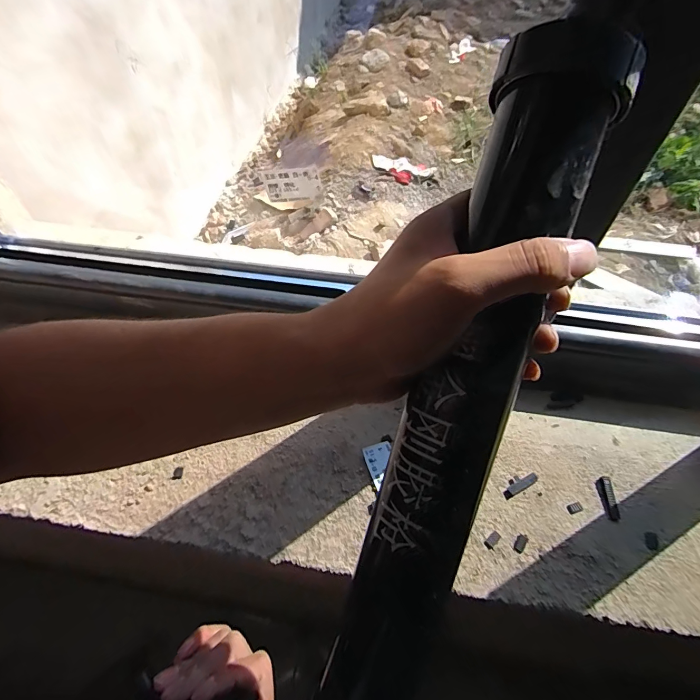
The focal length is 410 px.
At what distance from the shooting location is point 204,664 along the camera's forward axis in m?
0.30

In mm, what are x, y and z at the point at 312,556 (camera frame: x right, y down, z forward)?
(-31, 173, 341)

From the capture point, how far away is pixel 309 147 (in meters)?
2.27

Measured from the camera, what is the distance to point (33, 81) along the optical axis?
116.9 centimetres

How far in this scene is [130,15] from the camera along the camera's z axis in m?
1.50

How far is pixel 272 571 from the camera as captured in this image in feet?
2.67

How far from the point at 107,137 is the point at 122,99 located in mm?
201

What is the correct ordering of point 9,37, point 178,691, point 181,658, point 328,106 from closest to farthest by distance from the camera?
point 178,691 → point 181,658 → point 9,37 → point 328,106

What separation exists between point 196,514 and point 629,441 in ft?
1.37

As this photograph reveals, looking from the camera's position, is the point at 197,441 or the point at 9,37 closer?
the point at 197,441

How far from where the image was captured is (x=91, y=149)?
1387 mm

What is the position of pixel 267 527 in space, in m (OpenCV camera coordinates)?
(-0.072, 0.155, 0.354)

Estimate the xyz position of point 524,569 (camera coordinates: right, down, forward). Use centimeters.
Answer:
(14.3, 18.0, 33.5)

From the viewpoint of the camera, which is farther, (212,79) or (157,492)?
(212,79)

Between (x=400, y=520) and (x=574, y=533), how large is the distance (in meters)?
0.24

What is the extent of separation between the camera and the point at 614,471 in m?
0.38

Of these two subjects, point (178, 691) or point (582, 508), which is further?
point (582, 508)

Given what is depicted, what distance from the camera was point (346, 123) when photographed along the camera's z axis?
7.344 feet

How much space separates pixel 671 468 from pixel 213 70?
2.51 m

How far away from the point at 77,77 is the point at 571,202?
5.523 feet

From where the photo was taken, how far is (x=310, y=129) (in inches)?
93.00

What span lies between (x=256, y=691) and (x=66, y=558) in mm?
978

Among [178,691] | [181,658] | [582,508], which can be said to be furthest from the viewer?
[582,508]
